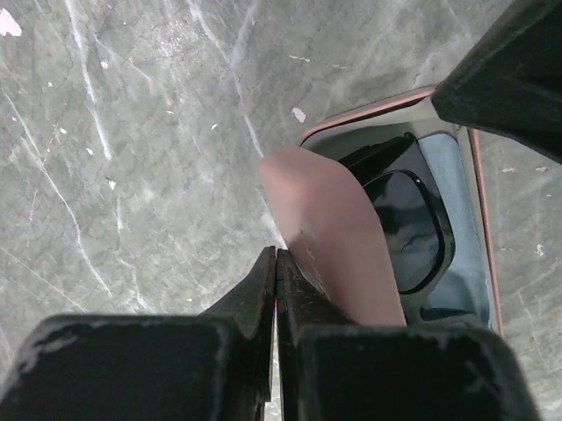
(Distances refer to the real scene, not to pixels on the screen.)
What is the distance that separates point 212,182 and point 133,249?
74 millimetres

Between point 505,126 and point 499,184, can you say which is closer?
point 505,126

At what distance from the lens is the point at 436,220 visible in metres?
0.138

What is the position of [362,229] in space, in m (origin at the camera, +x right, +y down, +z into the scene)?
(0.021, 0.004, 0.087)

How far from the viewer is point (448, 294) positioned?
151 millimetres

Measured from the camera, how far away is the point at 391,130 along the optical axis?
13.3 cm

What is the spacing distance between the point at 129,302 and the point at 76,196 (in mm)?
81

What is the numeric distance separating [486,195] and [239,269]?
130 mm

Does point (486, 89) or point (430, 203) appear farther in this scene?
point (430, 203)

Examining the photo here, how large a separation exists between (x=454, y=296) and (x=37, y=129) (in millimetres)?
220

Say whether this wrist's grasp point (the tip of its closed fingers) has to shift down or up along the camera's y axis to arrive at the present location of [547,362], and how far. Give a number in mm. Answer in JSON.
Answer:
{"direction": "down", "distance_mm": 65}

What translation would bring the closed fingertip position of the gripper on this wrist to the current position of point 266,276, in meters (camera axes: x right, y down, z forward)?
(-0.005, 0.001, -0.042)

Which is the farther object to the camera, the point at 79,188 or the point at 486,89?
the point at 79,188

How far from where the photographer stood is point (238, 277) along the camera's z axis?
201 mm

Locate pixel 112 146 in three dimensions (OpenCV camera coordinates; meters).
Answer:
(-0.084, -0.034, 0.173)

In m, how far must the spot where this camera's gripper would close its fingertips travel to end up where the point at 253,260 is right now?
0.047

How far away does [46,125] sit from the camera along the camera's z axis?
17.4 cm

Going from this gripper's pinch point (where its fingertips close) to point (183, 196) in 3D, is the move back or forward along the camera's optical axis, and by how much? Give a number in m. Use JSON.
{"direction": "forward", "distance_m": 0.030}

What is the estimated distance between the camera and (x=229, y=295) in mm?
93

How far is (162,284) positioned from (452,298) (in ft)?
0.541

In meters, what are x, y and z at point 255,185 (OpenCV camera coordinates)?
(-0.012, -0.013, 0.168)

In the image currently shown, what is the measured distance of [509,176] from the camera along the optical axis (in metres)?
0.143

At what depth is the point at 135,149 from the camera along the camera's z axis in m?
0.171

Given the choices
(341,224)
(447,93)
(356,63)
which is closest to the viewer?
(341,224)

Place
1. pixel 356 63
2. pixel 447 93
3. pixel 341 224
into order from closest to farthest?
pixel 341 224 → pixel 447 93 → pixel 356 63

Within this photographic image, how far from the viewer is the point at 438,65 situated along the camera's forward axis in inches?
5.03

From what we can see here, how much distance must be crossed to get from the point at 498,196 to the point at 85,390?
16.4cm
